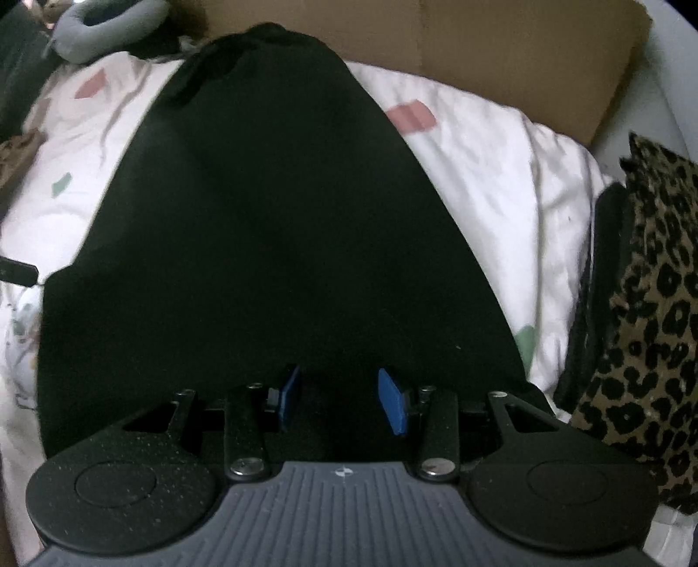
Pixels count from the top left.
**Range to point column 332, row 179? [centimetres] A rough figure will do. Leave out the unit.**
26

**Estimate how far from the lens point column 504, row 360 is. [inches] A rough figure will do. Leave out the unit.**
7

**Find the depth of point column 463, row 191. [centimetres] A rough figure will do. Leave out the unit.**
25

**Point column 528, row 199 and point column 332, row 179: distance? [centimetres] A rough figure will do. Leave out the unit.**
17

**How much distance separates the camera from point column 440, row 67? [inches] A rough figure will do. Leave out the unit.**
13

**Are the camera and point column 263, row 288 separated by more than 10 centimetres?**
Yes

